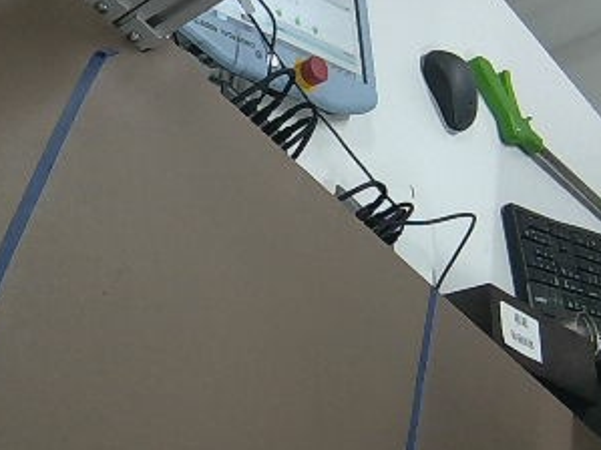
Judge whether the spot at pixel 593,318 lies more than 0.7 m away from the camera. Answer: yes
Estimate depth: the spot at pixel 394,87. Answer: 114.8 cm
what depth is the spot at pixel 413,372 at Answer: 82.4 cm
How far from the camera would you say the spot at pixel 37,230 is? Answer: 55.9 cm
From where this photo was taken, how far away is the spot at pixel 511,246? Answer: 124.6 cm
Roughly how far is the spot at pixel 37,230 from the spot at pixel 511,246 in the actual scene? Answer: 80.9 cm
